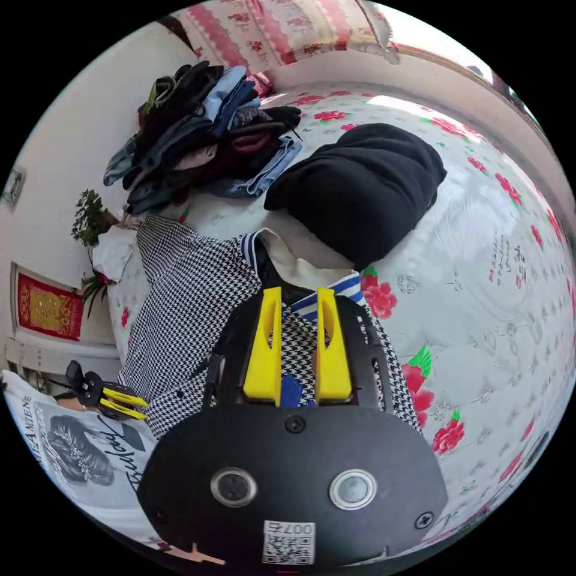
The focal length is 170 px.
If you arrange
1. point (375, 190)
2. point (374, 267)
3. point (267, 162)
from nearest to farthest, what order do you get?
1. point (375, 190)
2. point (374, 267)
3. point (267, 162)

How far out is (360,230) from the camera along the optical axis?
0.24m

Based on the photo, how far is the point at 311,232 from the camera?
1.079ft

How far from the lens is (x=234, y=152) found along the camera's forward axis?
332 mm

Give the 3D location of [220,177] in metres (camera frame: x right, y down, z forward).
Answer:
(-0.204, -0.363, 0.425)

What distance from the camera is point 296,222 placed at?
13.59 inches

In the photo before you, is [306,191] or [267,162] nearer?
[306,191]

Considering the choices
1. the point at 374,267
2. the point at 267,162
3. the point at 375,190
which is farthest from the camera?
the point at 267,162

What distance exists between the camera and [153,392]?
0.32 metres

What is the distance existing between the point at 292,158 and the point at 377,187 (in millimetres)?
357

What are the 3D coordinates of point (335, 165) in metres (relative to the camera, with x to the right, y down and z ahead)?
(0.080, -0.210, 0.218)

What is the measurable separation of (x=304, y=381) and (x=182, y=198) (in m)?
0.74

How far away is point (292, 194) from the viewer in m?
0.28

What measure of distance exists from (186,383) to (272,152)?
64.1cm

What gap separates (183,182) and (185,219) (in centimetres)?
12.8

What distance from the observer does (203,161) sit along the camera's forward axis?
0.33 metres

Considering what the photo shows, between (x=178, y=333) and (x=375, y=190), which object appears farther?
(x=178, y=333)

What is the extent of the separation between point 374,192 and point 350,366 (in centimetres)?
25.0

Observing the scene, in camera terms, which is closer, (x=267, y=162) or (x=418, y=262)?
(x=418, y=262)

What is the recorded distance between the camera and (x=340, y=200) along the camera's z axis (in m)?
0.23

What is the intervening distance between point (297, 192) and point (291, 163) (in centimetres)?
24.2

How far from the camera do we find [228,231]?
16.16 inches

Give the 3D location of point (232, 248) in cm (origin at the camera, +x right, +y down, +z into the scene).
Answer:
(-11.0, -9.5, 32.7)
